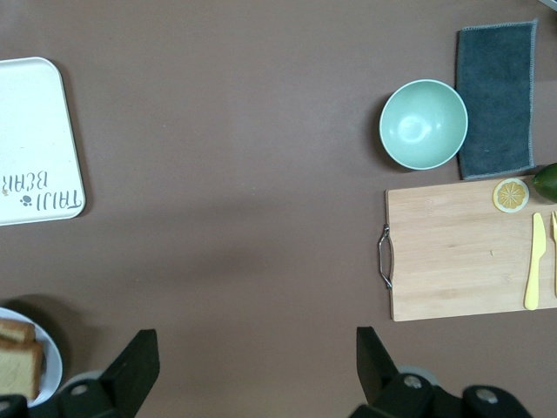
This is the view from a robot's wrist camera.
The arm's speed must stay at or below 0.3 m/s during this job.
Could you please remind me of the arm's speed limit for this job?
0.3 m/s

How far is pixel x=74, y=294 from pixel x=234, y=189?
Roughly 0.354 meters.

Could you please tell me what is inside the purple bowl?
The bowl is pale green rather than purple, and it is empty.

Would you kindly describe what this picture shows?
A brown table seen from above holds a white tray, a plate of bread, a bowl, a folded dark cloth, and a wooden board with a lemon piece and yellow cutlery, with black gripper parts at the bottom edge.

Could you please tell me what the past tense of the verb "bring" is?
Brought

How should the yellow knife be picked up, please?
Grip it gently by the handle and keep the blade pointed away from people.

Let me check the distance from pixel x=490, y=330 to the plate @ x=51, y=370.
Roughly 0.796 meters.

